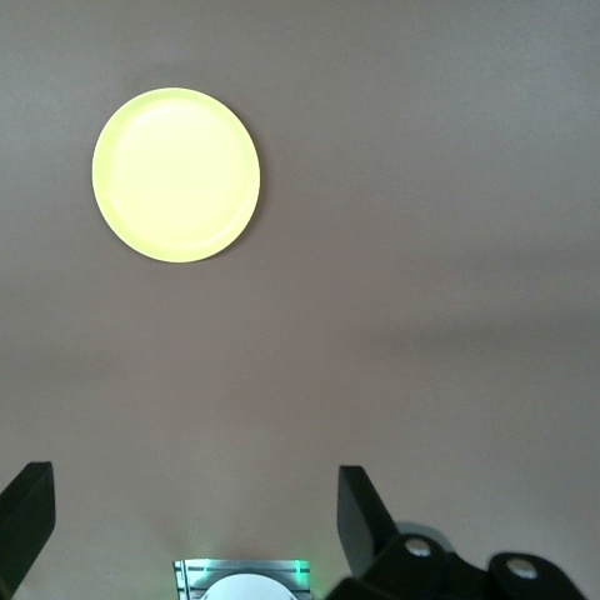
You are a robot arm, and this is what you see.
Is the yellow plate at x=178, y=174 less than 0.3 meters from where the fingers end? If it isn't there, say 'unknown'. No
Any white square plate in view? No
